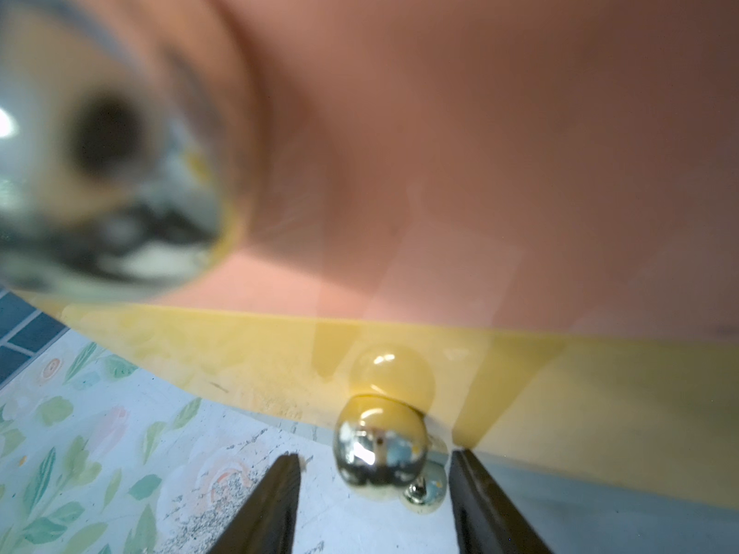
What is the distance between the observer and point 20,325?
15.84 inches

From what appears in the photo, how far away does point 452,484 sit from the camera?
9.0 cm

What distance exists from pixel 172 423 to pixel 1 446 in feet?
0.680

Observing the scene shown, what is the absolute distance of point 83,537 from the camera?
226mm

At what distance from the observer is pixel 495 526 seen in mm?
63

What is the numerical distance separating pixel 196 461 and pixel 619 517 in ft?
0.897

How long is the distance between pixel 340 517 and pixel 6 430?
37.8 centimetres

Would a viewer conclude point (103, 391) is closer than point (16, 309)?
Yes

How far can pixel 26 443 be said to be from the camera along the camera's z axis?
295 mm

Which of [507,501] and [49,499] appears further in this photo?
[49,499]

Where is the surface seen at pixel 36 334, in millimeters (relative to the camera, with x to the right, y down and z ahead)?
(-457, 74, 418)

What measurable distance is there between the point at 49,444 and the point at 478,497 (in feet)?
1.328

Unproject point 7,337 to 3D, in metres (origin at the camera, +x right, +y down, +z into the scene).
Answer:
(-0.471, 0.073, 0.396)

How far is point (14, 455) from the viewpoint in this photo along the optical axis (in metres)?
0.289

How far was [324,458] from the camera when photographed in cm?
20.9

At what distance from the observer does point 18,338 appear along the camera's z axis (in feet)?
1.327

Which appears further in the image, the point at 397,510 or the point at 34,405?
the point at 34,405
